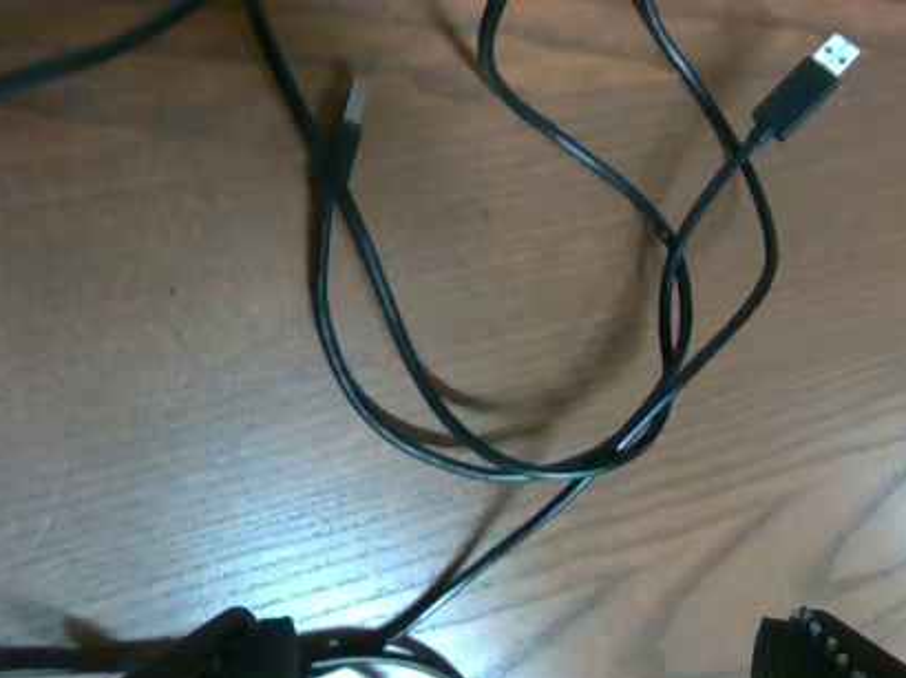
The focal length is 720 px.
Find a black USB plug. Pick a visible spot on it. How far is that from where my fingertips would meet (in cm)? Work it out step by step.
Where the fingertips would meet: at (521, 652), depth ≈ 9.5 cm
Black USB plug: at (801, 91), depth ≈ 24.8 cm
Forward = object depth − fingertip depth = 24.8 − 9.5 = 15.3 cm
Right of the fingertips ≈ 9.5 cm
Down from the fingertips ≈ -14.0 cm
Distance = √(forward² + right² + down²) = √(15.3² + 9.5² + (-14.0)²) = 22.8 cm
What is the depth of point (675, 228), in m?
0.276
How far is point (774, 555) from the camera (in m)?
0.317
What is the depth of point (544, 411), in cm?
26.1
